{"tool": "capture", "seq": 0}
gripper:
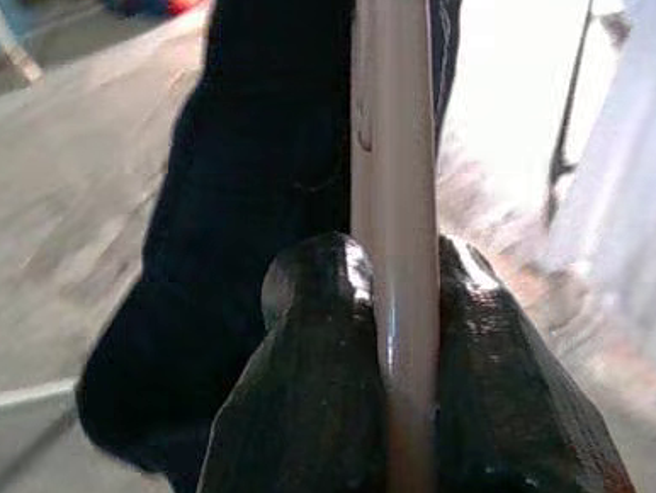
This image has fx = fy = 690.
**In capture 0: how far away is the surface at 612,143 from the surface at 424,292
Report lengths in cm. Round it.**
83 centimeters.

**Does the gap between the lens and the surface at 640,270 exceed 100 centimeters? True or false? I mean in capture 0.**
False.

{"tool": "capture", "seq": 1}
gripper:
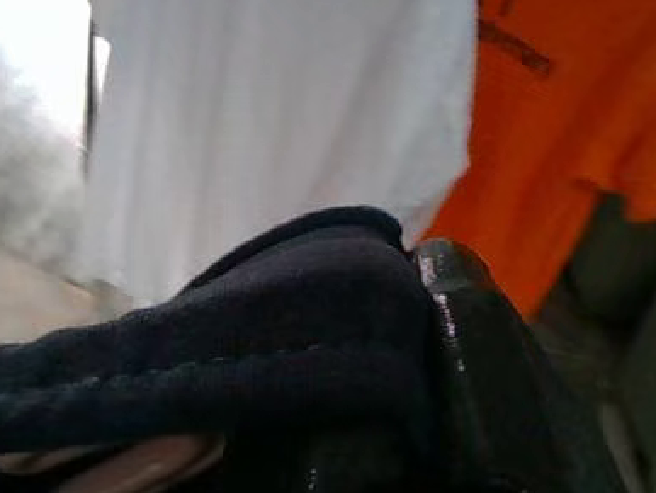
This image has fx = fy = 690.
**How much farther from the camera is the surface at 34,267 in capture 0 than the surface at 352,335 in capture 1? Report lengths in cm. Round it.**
114 centimeters.

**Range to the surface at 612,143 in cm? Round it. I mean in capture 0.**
82 centimeters.

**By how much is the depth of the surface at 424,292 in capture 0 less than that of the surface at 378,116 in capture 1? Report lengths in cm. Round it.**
55 centimeters.

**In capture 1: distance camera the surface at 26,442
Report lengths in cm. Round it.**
7 centimeters.

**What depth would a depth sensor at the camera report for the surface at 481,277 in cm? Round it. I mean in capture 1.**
8 centimeters.

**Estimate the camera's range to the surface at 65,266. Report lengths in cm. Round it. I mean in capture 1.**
106 centimeters.

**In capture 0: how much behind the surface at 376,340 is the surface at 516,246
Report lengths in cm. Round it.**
105 centimeters.

